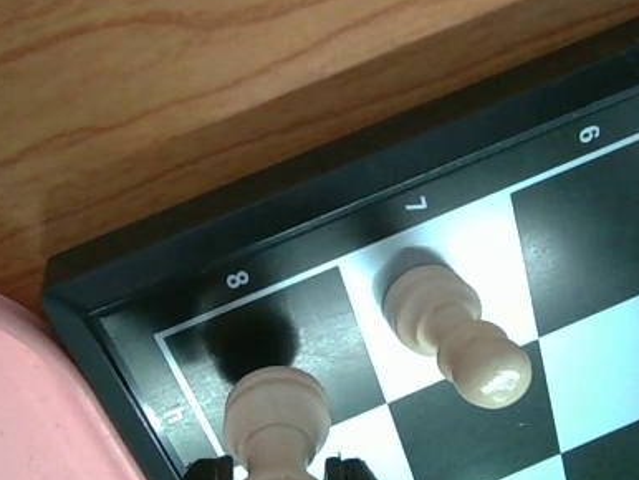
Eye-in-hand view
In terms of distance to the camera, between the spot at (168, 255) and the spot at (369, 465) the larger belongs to the spot at (369, 465).
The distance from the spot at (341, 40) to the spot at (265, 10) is 0.014 meters.
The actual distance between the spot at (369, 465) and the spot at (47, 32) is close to 0.098 meters.
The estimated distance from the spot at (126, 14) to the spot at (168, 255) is 0.039 meters.
